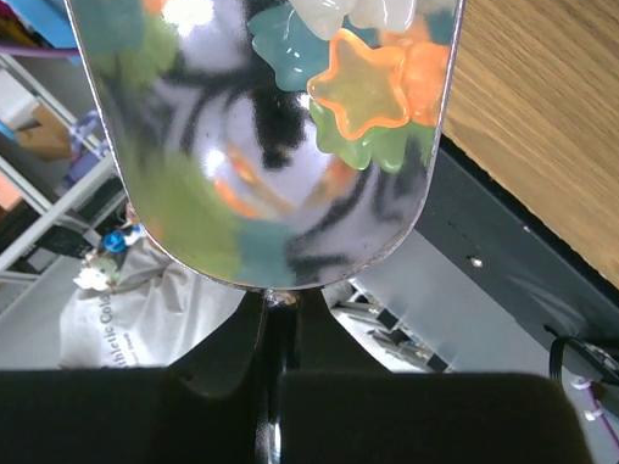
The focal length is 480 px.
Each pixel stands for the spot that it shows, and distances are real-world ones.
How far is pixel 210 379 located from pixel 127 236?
2.922ft

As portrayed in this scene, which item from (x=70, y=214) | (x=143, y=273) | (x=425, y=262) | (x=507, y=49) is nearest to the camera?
(x=507, y=49)

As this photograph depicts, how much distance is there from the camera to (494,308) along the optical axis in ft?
1.360

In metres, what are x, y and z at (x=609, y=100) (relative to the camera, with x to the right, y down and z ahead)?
(0.103, -0.045, 0.161)

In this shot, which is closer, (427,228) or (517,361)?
(427,228)

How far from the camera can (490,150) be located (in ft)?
0.771

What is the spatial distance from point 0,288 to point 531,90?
2467 millimetres

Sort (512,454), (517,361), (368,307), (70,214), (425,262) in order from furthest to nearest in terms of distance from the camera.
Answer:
(70,214) → (368,307) → (517,361) → (425,262) → (512,454)

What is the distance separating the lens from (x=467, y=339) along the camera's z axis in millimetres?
572

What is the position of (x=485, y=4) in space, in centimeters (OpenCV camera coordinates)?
(6.2, -8.1, 16.6)

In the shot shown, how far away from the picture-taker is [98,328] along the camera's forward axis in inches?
33.37

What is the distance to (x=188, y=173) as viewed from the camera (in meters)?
0.090

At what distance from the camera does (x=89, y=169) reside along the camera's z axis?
2.081 meters

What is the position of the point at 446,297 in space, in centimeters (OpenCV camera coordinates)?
(14.2, 6.8, 49.9)

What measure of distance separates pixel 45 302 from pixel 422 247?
226.5 centimetres

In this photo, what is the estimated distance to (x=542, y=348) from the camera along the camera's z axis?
0.406 meters

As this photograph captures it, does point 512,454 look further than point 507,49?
No

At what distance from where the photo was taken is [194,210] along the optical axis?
94 mm

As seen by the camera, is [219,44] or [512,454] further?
[219,44]

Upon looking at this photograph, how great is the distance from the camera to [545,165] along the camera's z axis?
0.214 meters

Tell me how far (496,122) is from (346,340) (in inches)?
6.37

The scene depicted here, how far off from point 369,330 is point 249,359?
2.792 feet

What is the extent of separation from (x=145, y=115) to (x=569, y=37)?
5.50 inches
